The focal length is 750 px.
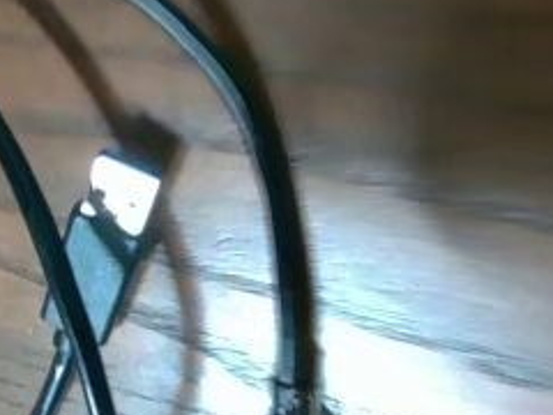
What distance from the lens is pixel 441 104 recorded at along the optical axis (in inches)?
4.69

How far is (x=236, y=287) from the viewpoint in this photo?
13.8 centimetres

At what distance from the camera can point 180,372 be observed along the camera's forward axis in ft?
0.484

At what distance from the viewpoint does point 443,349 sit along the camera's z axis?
0.130m

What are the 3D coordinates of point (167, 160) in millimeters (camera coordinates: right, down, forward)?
(-20, -9, 135)

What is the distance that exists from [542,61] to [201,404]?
8.5 cm

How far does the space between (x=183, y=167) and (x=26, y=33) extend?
0.130 ft

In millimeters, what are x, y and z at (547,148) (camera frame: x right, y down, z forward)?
(37, -8, 117)

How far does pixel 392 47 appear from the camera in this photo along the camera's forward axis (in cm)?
11.8

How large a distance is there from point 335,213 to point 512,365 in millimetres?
36

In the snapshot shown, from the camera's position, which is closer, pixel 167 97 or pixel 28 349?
pixel 167 97

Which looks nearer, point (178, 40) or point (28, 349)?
point (178, 40)

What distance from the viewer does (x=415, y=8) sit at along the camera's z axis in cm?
11.6

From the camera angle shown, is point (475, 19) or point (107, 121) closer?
point (475, 19)

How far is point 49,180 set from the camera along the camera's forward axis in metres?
0.144

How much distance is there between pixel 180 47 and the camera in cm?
12.8

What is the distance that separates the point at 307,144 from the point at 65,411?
8.3 centimetres

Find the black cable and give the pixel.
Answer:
[261,148]
